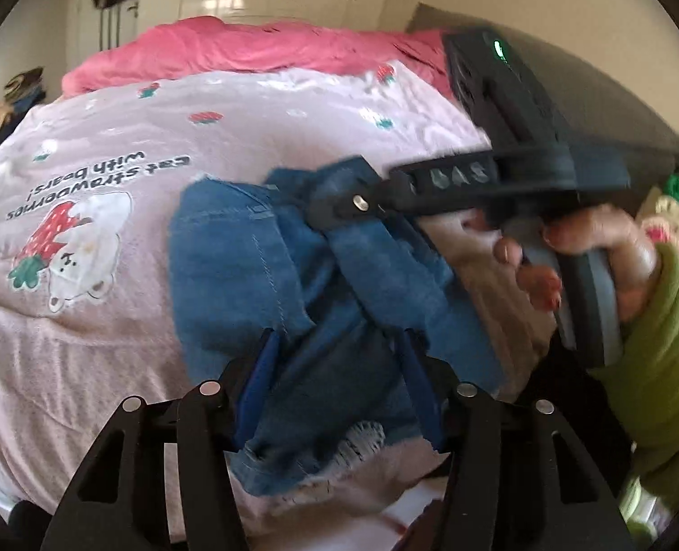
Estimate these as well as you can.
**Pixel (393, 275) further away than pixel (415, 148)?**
nope

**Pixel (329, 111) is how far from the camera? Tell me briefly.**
Around 421 millimeters.

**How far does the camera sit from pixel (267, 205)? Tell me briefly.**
Somewhere near 155 millimeters.

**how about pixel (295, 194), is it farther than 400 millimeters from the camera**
nope

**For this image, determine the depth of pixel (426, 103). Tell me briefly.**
I'd estimate 524 millimeters.

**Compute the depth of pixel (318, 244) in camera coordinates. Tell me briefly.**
About 156 millimeters from the camera.

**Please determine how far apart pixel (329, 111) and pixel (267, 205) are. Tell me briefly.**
I get 361 millimeters.

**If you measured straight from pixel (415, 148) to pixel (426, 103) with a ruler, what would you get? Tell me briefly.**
249 millimeters or so.

